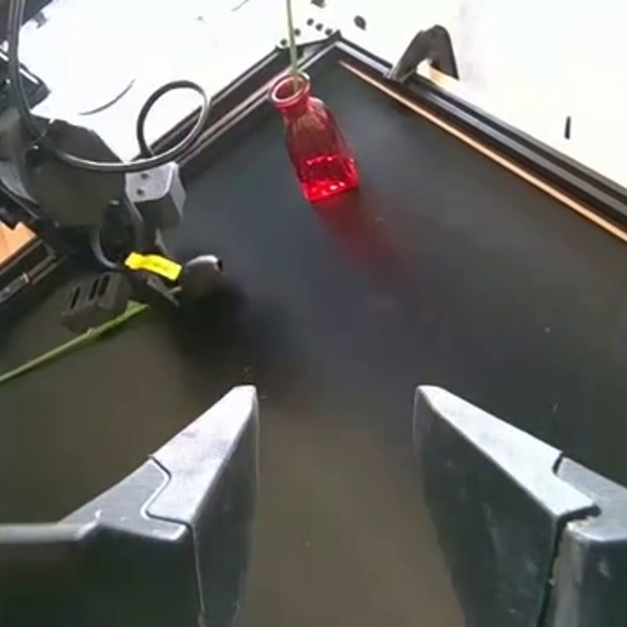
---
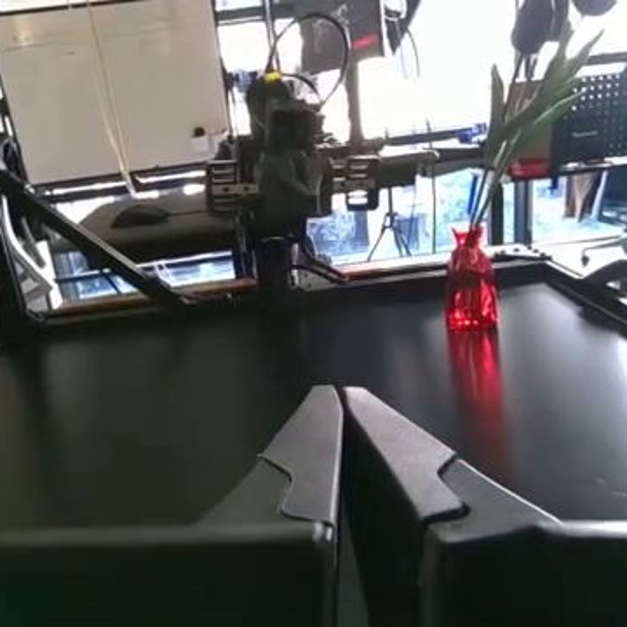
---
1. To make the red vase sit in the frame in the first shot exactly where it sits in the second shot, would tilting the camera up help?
Yes.
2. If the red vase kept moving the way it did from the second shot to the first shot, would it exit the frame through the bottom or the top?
The top.
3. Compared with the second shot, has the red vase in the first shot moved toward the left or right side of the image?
Left.
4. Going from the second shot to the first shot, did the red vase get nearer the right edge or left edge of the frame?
Left edge.
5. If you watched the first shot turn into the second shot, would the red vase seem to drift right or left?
Right.
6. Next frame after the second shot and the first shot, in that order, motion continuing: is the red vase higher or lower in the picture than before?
Higher.
